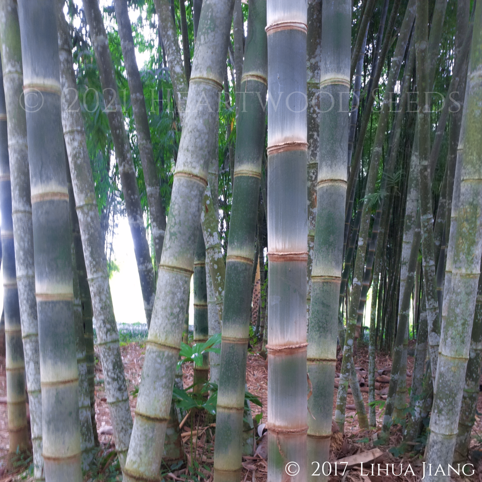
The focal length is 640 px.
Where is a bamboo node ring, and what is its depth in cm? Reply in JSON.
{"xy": [286, 27], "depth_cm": 210.3}
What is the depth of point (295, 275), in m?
2.110
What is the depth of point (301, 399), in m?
2.107
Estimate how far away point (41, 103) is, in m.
2.207
